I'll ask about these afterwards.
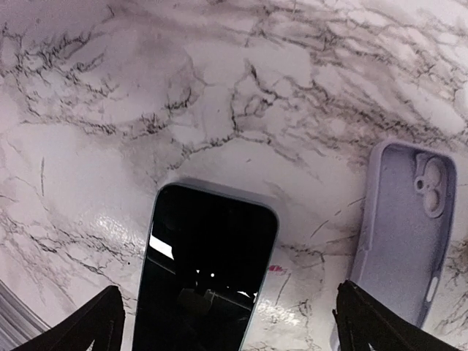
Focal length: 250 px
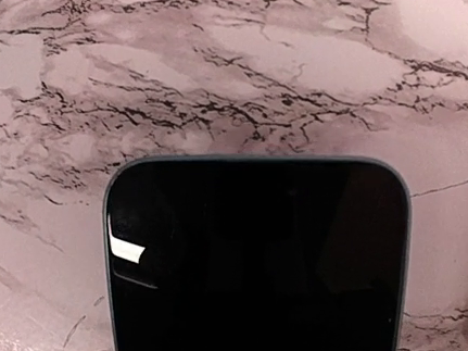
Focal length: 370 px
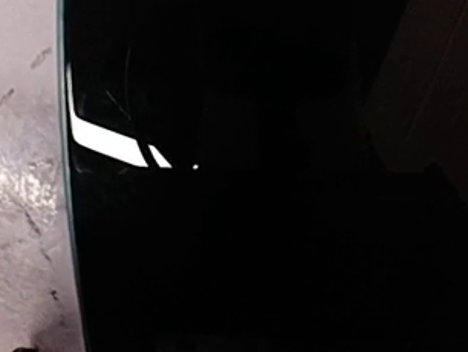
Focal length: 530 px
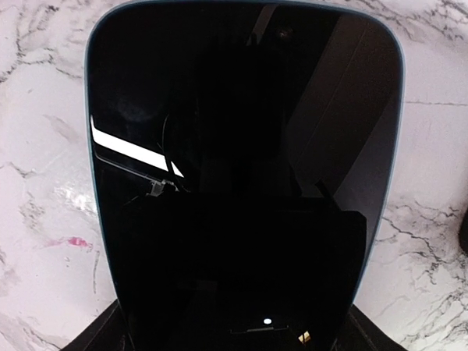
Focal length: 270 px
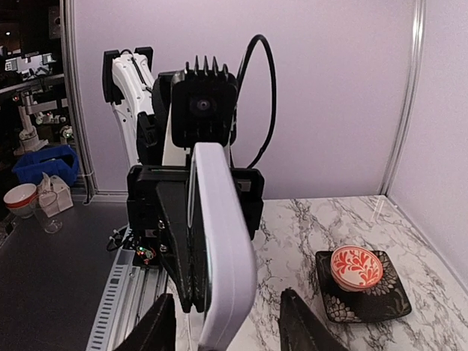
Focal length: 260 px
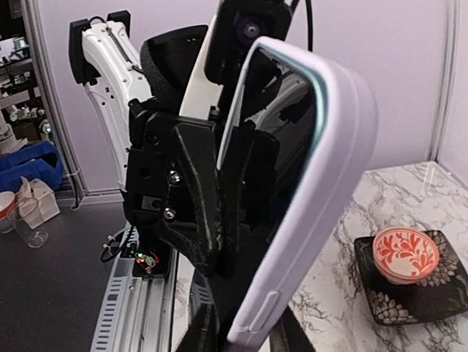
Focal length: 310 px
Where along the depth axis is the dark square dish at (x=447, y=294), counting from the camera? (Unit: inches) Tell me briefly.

Around 15.4 inches.

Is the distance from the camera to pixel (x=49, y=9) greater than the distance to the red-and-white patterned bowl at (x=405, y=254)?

Yes

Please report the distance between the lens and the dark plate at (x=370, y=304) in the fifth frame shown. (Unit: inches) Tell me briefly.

Somewhere near 16.7 inches.

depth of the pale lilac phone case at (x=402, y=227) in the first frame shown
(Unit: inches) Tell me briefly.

It's 5.4 inches away.

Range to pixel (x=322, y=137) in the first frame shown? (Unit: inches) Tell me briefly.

I'd estimate 5.7 inches.

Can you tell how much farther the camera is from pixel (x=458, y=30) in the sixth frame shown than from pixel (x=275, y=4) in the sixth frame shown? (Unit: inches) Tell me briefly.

18.6 inches more distance.

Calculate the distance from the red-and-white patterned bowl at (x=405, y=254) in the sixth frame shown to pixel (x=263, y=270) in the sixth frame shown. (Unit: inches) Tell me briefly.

Estimated: 20.0 inches.

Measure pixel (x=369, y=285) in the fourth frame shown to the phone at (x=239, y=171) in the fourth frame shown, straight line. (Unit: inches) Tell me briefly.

It comes to 3.3 inches.

